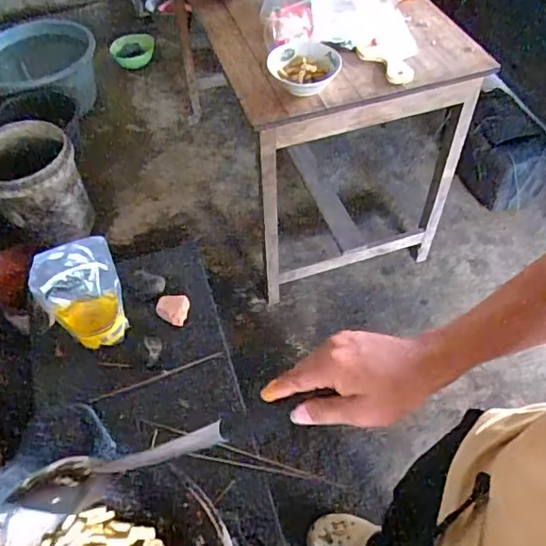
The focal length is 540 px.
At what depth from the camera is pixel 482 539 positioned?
442 mm

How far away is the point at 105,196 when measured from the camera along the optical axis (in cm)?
205.9

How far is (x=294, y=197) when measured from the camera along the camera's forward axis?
1.997 meters

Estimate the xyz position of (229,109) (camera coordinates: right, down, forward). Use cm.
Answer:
(-19.3, -73.0, 235.4)

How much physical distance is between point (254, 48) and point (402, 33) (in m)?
0.365

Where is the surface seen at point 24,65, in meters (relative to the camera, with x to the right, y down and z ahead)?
(-1.076, -0.901, 2.265)

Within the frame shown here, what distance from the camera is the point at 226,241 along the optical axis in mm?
1997

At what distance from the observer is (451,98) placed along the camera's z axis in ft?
4.175

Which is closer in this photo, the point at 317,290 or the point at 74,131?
the point at 317,290

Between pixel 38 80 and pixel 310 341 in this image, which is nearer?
pixel 310 341

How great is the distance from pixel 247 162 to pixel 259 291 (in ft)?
2.403

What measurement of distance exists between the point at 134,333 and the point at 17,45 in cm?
174.0

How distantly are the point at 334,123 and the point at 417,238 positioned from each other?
66.3 cm

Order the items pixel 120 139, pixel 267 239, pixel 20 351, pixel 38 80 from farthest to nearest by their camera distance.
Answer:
pixel 120 139 > pixel 38 80 > pixel 20 351 > pixel 267 239

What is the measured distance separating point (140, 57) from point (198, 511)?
2439 mm

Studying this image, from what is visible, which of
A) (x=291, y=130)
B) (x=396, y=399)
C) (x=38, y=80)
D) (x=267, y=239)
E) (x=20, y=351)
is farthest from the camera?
(x=38, y=80)

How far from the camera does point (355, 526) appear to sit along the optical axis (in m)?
1.369

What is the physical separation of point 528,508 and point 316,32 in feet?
3.585

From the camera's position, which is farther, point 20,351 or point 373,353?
point 20,351

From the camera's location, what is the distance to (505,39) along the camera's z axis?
5.045 ft

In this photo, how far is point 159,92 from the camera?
2.614 meters

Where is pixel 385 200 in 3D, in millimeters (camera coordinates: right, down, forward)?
(436, -284, 2077)

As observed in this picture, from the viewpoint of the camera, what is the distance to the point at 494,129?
1.795 meters
